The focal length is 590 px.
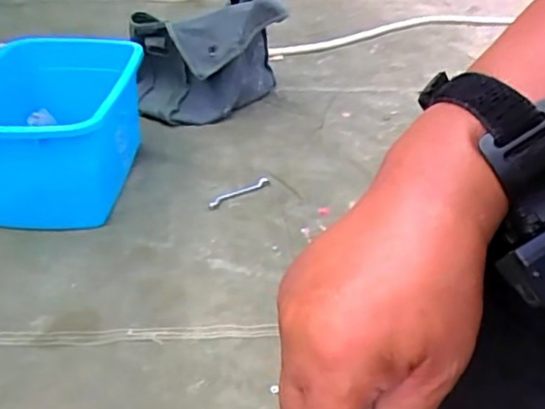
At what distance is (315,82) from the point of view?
1545 mm

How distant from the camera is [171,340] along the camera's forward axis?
31.96 inches

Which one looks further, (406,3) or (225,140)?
(406,3)

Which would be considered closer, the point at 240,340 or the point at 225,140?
the point at 240,340

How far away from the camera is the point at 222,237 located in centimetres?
99.9

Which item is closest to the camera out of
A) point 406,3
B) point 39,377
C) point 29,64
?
point 39,377

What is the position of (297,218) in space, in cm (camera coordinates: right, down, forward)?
(4.5, 2.5, 106.0)

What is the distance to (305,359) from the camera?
0.235 meters

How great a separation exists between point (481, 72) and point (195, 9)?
6.420 feet

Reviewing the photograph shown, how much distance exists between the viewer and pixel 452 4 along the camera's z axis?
210.3 centimetres

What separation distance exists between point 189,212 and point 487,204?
854mm

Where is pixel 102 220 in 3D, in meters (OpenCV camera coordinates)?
(-0.297, 0.028, 1.039)

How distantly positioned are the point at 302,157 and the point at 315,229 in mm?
245

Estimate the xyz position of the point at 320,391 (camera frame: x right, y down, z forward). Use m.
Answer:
(0.019, 0.075, 0.233)

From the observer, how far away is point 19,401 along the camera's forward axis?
72.0cm

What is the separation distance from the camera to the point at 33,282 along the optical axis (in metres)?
0.906

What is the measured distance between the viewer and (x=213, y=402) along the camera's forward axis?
72.1 cm

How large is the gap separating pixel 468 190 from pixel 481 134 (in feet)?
0.083

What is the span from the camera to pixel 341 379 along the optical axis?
226 millimetres

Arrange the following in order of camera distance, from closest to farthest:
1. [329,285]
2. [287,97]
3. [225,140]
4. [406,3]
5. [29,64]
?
[329,285] < [29,64] < [225,140] < [287,97] < [406,3]

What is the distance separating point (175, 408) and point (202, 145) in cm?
69.2

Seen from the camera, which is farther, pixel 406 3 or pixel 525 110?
pixel 406 3

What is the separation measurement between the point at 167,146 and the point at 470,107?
1075mm
